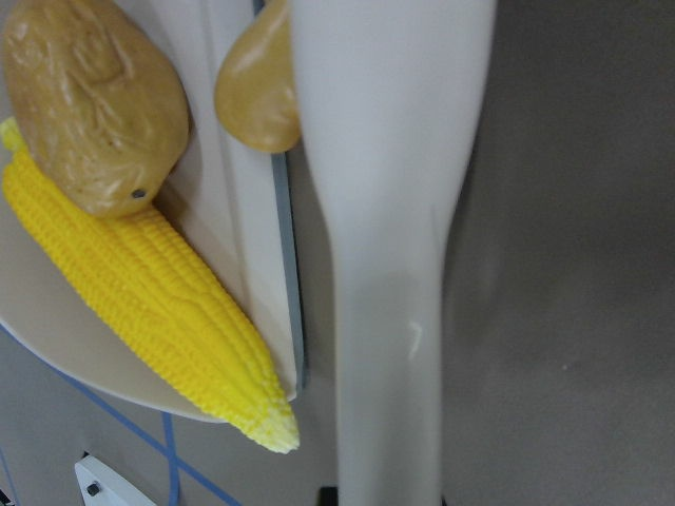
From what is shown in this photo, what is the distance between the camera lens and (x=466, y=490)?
0.668 feet

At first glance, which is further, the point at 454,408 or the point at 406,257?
the point at 454,408

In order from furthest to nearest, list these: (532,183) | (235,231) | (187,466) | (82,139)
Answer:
(187,466) > (235,231) > (82,139) > (532,183)

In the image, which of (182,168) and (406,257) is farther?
(182,168)

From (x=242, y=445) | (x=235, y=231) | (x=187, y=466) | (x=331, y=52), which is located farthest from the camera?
(x=187, y=466)

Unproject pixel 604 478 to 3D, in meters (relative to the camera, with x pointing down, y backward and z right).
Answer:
(0.077, -0.165, 0.091)

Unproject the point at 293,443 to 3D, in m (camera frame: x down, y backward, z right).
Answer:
(0.081, -0.207, -0.019)

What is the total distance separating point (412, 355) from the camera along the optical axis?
0.12 metres

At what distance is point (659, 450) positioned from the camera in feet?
0.50

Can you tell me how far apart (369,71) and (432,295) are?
5.6 cm

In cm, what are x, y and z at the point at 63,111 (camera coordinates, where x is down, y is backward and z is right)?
(-5.3, -18.2, -10.3)

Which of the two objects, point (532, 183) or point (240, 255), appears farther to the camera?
point (240, 255)

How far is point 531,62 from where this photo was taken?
0.13 meters

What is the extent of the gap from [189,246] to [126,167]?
0.217ft

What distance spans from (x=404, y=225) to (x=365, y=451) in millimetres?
56

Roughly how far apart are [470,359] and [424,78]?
10.8 cm

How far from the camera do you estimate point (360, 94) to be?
0.377ft

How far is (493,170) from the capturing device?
15.0cm

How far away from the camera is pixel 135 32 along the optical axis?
19.8cm

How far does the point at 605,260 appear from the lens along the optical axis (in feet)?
0.46

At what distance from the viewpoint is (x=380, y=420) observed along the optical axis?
11.8cm

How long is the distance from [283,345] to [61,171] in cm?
11.7

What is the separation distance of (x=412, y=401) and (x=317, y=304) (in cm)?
10.2
